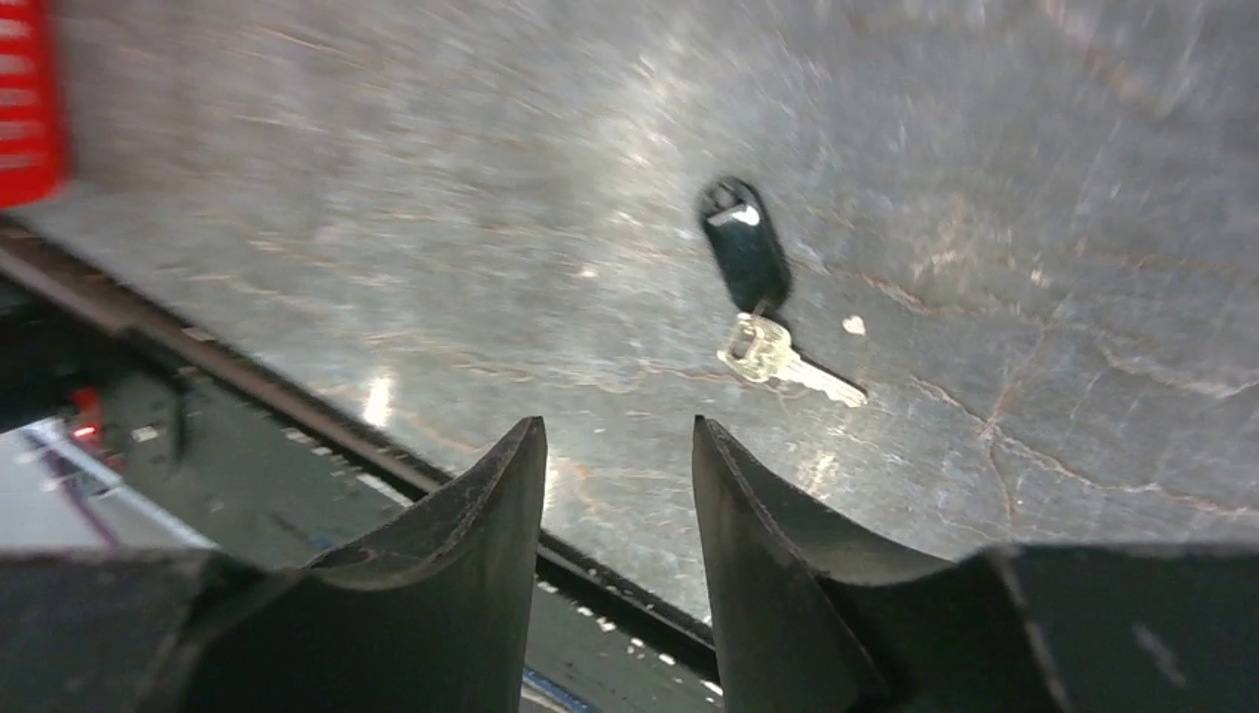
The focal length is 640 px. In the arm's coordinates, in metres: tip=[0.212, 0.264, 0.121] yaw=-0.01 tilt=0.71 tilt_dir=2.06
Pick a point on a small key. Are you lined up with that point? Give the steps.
Small key: pixel (757, 352)
Spot straight below the gripper: (720, 338)
Gap right in the picture ≈ 0.014 m
Gap up in the picture ≈ -0.005 m
Picture right, in the arm's axes = (cos(yaw), sin(yaw)) = (cos(-0.01), sin(-0.01)) = (1.000, -0.010)
Picture up, in the arm's axes = (-sin(yaw), cos(yaw)) = (0.010, 1.000)
Move = gap right * picture right + gap up * picture up = 0.014 * (1.000, -0.010) + (-0.005) * (0.010, 1.000) = (0.014, -0.005) m
Target = tip + move = (0.212, 0.264) + (0.014, -0.005) = (0.226, 0.259) m
Distance to move = sqrt(0.014^2 + (-0.005)^2) = 0.015 m
Lined up (within 0.02 m)? 0.015 < 0.02, so yes
